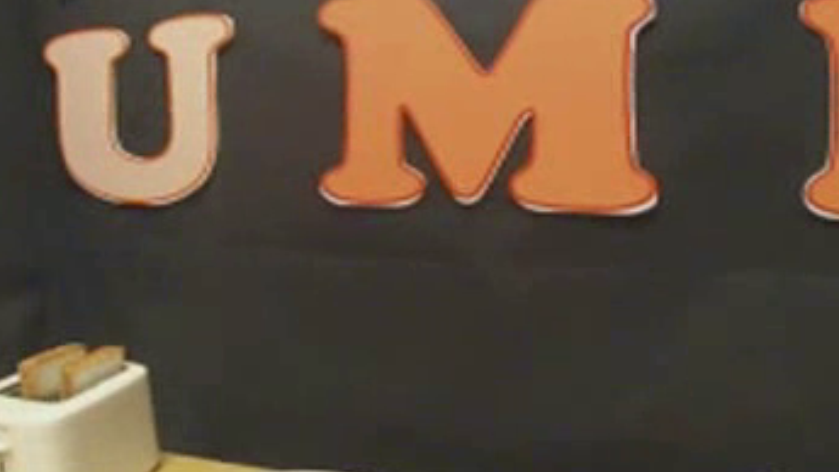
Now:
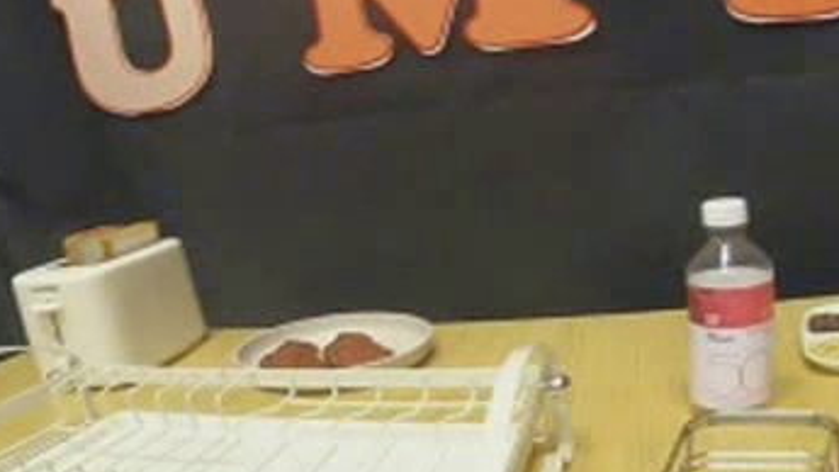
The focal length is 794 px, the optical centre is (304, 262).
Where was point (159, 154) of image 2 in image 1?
[136, 249]
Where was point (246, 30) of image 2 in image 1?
[261, 135]
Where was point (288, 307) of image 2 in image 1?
[251, 452]
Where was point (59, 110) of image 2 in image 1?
[34, 177]
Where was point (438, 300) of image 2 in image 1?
[418, 469]
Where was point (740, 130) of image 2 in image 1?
[779, 331]
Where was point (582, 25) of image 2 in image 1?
[642, 198]
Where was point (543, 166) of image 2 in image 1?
[557, 339]
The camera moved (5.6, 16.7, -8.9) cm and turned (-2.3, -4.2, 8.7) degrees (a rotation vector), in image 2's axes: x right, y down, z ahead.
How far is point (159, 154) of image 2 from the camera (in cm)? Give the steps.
Same point in image 1: (136, 249)
Lens distortion: too large to triangulate
Estimated depth ≈ 106.1 cm
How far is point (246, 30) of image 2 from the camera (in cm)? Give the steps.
Same point in image 1: (261, 135)
Lens distortion: too large to triangulate
Estimated depth ≈ 93.7 cm
